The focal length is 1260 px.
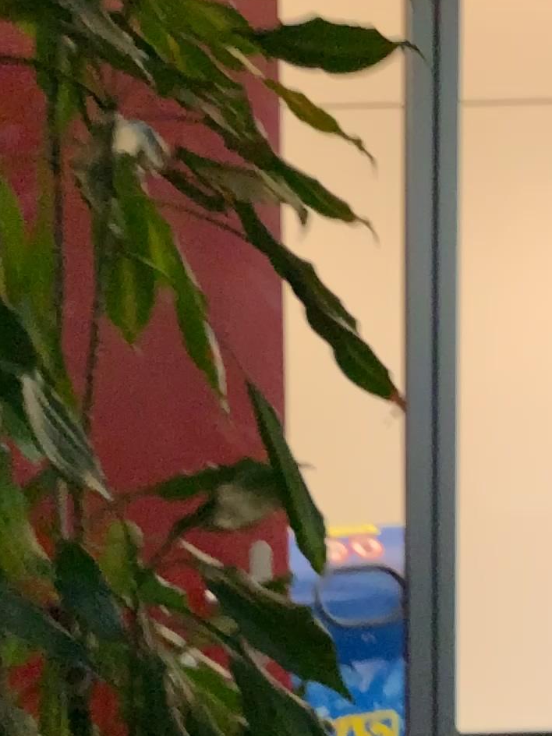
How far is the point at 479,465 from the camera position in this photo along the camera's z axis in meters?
4.13

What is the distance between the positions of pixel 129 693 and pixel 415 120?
1.09 meters

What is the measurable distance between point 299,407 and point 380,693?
143 centimetres

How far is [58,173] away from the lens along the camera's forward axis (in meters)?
1.39

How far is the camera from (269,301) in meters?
2.26

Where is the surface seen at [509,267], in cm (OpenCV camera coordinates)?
(75, -32, 408)

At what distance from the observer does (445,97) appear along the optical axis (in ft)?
6.06

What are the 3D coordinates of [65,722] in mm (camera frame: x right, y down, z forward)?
(-216, 361, 1259)

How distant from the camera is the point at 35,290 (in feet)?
4.26

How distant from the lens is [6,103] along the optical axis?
5.07ft

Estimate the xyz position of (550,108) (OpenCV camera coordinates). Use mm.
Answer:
(869, -816, 4047)

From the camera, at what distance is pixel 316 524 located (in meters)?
1.22

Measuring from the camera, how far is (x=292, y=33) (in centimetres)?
114

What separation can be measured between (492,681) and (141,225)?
344 centimetres

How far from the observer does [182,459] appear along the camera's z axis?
227cm
